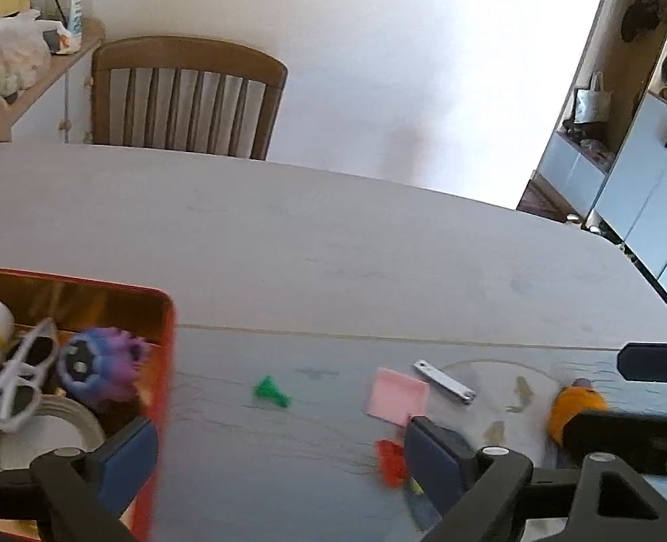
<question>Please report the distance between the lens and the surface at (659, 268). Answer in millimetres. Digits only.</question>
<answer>2135</answer>
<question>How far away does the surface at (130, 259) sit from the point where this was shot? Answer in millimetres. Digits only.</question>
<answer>419</answer>
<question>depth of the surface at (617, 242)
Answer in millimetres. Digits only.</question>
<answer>2494</answer>
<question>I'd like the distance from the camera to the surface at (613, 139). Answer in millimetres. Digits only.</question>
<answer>2749</answer>
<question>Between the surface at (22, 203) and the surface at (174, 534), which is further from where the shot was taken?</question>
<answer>surface at (22, 203)</answer>
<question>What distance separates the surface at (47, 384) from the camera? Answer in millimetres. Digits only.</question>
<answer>266</answer>
